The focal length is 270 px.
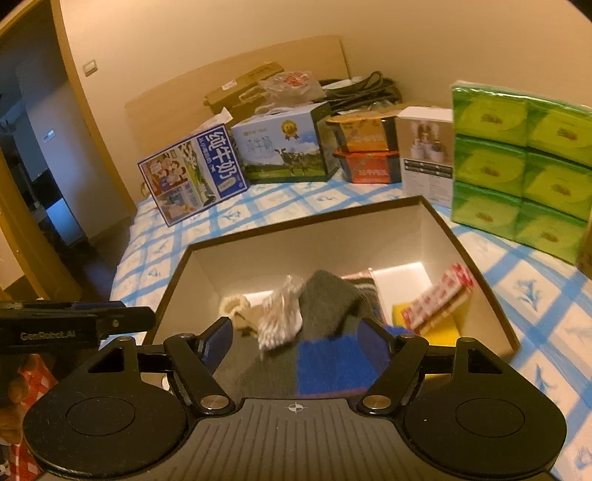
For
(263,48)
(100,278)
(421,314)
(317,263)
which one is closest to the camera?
(421,314)

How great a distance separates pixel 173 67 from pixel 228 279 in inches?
55.23

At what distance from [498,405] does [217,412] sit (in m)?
0.067

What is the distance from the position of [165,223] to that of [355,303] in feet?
2.228

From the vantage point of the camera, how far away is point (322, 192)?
2.212 feet

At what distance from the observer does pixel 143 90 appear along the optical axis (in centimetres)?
115.3

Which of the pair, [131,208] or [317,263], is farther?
[131,208]

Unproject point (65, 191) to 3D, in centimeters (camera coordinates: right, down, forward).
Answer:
(-238.1, -66.5, 208.2)

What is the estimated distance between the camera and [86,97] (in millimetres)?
1043

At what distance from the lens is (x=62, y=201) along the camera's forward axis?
83.56 inches

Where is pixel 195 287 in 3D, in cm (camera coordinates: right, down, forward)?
(-14.4, 4.5, 37.9)

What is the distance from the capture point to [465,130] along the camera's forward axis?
34.7 cm

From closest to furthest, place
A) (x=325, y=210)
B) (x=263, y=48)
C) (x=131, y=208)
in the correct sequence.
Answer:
(x=325, y=210), (x=263, y=48), (x=131, y=208)

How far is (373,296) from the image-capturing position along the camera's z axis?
0.355 metres

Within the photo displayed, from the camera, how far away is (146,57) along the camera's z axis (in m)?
1.061

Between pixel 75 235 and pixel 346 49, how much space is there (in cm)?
309.8

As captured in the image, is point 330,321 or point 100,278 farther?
point 100,278

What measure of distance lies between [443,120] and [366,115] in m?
0.224

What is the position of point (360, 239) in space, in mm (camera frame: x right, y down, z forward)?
(89, -23, 375)

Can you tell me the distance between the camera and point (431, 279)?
0.361 m

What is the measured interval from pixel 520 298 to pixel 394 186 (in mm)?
404

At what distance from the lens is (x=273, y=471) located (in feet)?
0.123

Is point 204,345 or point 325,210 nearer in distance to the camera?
point 204,345
